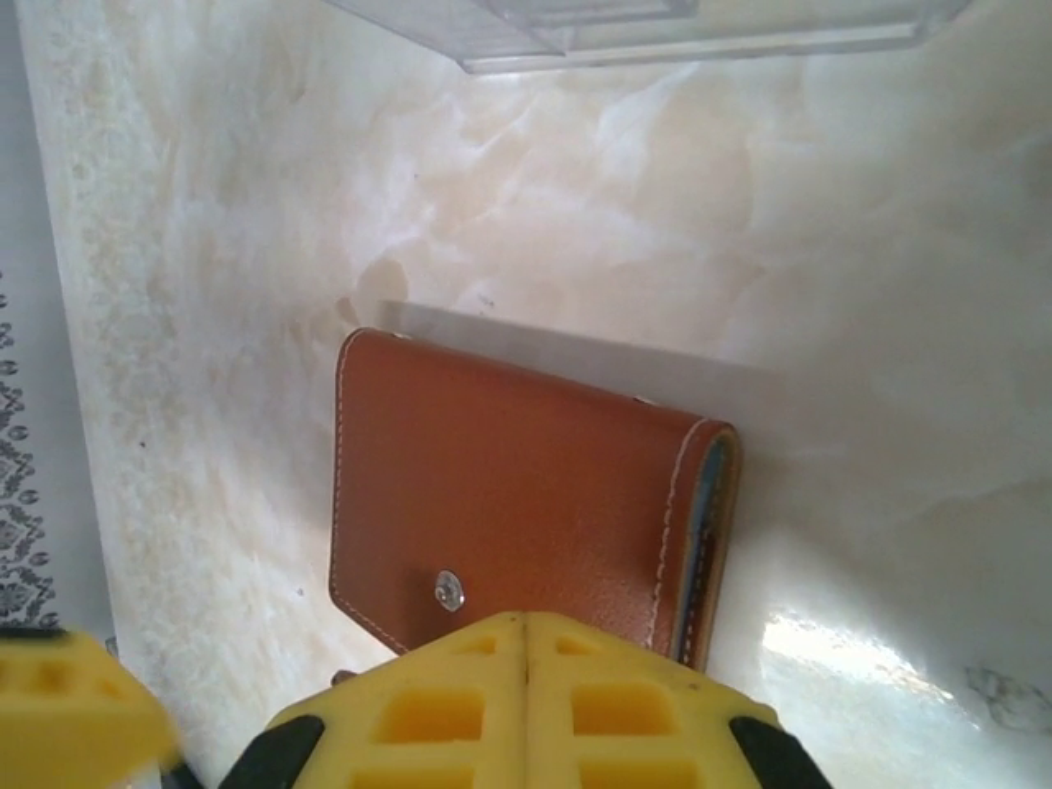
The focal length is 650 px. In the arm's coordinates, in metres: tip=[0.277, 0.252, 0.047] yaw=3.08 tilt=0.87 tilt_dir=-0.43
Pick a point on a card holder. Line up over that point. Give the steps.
Card holder: at (510, 493)
Going straight down, the gripper lands at: (610, 606)
Gap right in the image ≈ -0.024 m
Gap up in the image ≈ 0.013 m
Image right, in the arm's axes = (cos(yaw), sin(yaw)) = (cos(3.08), sin(3.08)) = (-0.998, 0.062)
Image up, in the arm's axes = (-sin(yaw), cos(yaw)) = (-0.062, -0.998)
Move = gap right × image right + gap up × image up = -0.024 × (-0.998, 0.062) + 0.013 × (-0.062, -0.998) = (0.023, -0.014) m
Goal = tip + move = (0.277, 0.252) + (0.023, -0.014) = (0.300, 0.238) m
Length of the move = √(0.023² + (-0.014)²) = 0.027 m
Already lined up (within 0.02 m)? 0.027 ≥ 0.02, so no
